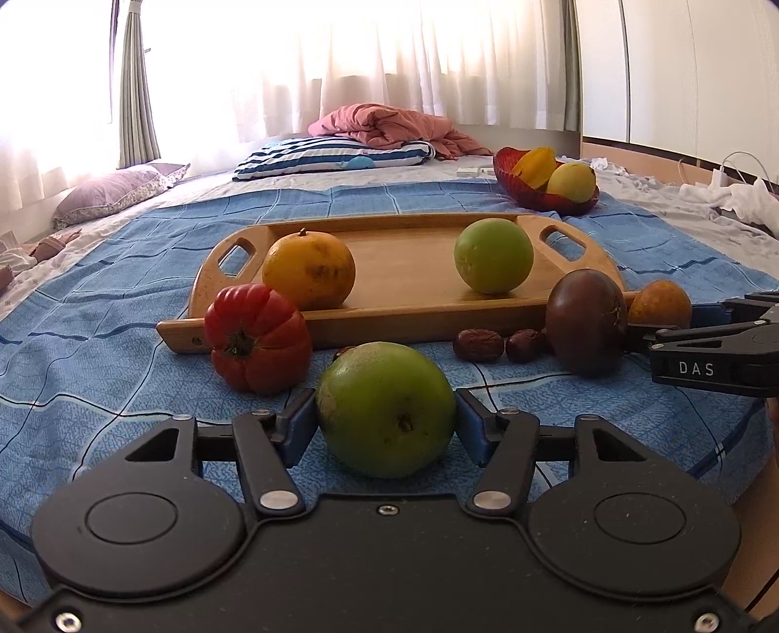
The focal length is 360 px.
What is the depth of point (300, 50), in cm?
135.6
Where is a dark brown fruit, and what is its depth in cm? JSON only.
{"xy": [585, 306], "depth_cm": 18.0}
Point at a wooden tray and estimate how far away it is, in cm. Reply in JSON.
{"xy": [409, 295], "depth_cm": 28.5}
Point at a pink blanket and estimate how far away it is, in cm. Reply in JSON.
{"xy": [371, 124], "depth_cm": 113.6}
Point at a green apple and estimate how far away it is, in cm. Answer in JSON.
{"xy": [385, 403], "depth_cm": 12.1}
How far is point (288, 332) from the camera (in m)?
0.18
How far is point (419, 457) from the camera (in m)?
0.12
